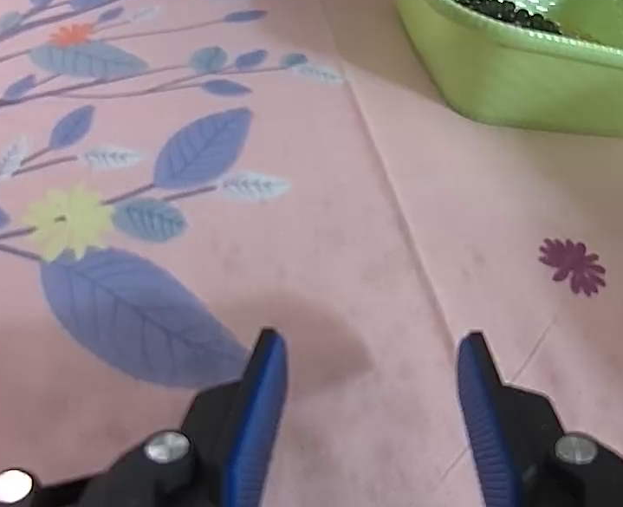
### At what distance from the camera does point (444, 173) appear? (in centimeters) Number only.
19.7

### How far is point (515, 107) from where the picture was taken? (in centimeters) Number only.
21.1

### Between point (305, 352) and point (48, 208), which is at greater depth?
point (48, 208)

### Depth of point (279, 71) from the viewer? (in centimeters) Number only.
23.2

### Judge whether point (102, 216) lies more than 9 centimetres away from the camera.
yes

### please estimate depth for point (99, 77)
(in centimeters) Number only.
21.8

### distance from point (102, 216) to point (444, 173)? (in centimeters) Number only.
12.4

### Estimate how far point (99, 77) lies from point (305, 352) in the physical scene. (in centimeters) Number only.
16.0

